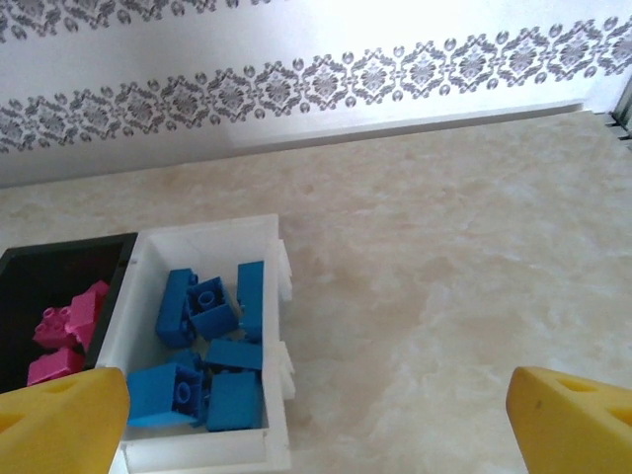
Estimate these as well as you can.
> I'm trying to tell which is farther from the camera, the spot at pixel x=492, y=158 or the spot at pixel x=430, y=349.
the spot at pixel x=492, y=158
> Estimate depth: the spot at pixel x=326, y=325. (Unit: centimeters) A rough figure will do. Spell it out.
thirty-four centimetres
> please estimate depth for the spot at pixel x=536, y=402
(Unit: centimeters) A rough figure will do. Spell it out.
eight centimetres
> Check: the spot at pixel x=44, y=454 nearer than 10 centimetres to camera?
yes
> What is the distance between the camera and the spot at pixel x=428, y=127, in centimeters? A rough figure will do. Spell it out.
fifty-two centimetres
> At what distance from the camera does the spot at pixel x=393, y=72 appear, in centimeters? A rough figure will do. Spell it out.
forty-seven centimetres
